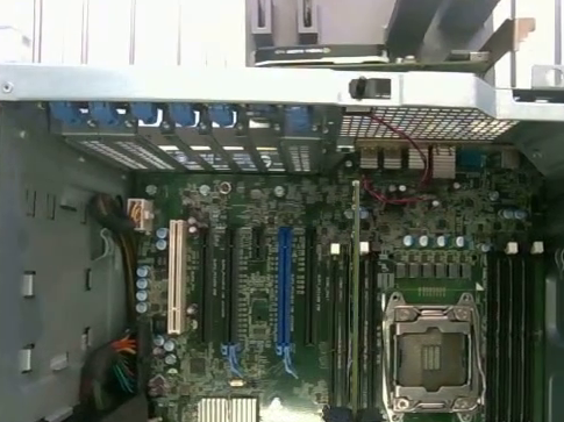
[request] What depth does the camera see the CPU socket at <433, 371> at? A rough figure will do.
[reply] 14 inches
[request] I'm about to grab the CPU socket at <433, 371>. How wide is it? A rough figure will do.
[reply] 3 inches
